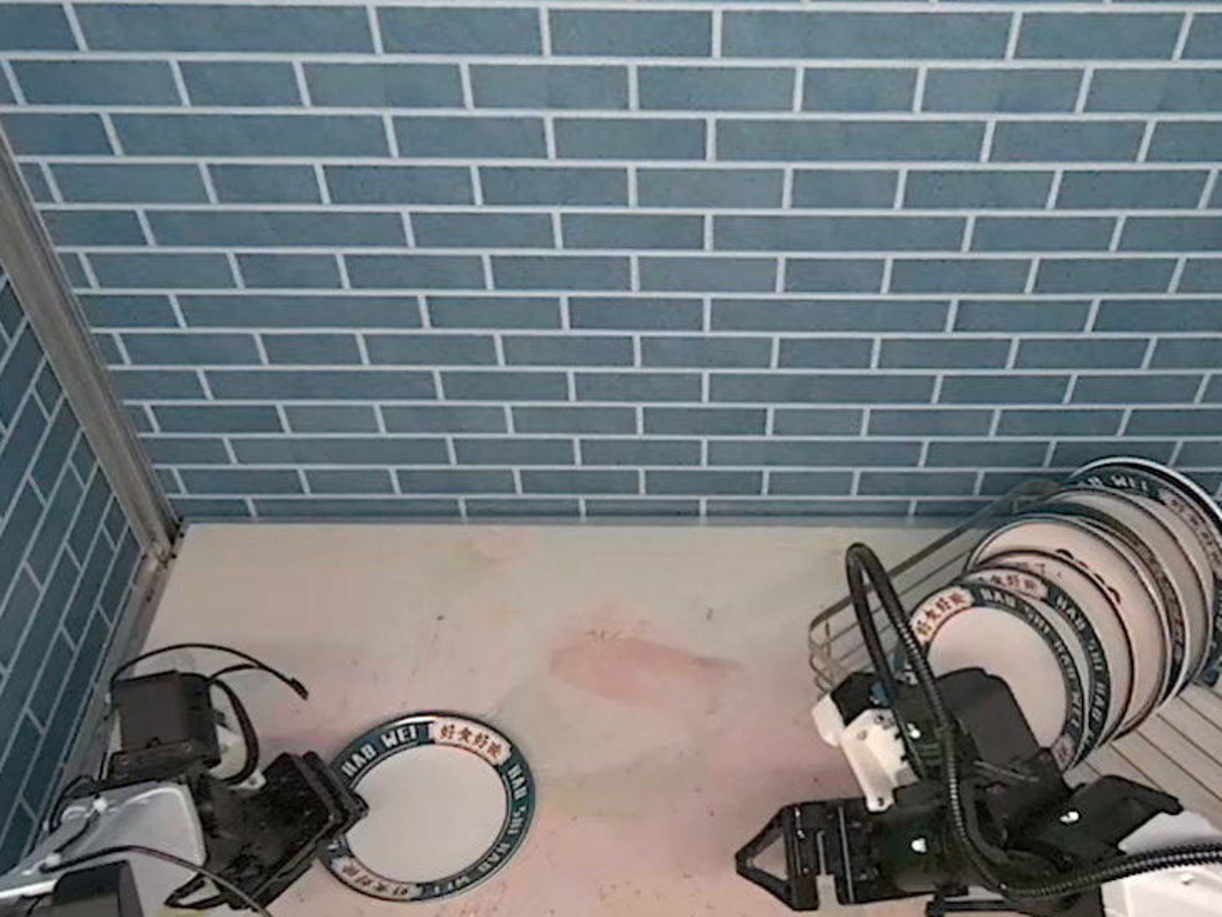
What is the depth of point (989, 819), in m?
0.68
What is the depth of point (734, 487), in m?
1.24
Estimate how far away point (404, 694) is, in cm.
110.2
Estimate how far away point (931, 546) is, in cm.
107.2
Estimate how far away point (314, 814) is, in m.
0.86
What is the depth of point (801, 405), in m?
1.16
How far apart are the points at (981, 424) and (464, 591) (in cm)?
52.4
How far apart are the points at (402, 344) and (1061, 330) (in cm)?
59.0
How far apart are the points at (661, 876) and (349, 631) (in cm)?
39.8
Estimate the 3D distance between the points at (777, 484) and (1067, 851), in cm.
68.1
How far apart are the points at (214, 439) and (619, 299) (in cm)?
43.5
